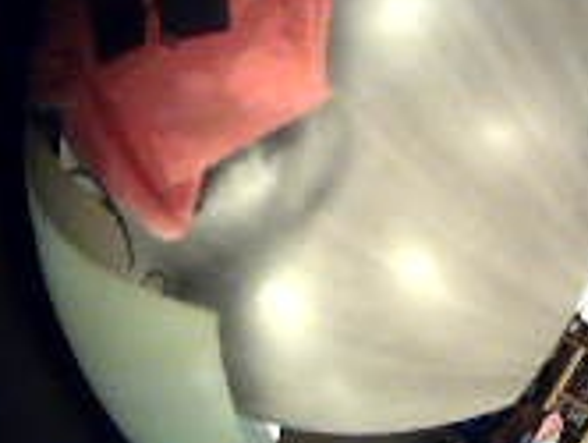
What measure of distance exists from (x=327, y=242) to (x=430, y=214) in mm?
127

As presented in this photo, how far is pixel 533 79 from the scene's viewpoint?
24.6cm

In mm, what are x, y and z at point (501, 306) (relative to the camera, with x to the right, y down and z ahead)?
(315, 173, 377)

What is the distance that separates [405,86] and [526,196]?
269mm

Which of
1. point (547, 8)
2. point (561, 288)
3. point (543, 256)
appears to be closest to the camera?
point (547, 8)

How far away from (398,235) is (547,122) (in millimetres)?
310

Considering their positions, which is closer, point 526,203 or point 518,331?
point 526,203

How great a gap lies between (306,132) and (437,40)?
0.185 meters

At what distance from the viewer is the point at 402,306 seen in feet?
1.158

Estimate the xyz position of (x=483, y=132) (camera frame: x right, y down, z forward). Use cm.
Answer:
(23.1, -11.0, 27.6)

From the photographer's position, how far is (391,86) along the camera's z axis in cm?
26.1

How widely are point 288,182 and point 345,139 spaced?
0.072m

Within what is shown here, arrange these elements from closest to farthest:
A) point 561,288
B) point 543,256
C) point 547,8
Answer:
point 547,8 → point 543,256 → point 561,288

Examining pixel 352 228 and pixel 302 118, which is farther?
pixel 352 228

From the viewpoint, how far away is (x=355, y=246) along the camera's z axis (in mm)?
320

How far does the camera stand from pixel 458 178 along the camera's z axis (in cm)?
29.7

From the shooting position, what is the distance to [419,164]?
291 mm

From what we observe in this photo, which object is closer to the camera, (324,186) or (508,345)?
(324,186)

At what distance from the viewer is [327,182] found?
0.971 feet

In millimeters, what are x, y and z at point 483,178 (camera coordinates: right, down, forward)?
(241, -48, 298)

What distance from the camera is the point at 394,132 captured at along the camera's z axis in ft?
0.914

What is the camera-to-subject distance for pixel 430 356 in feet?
1.280

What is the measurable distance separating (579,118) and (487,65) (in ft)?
0.881
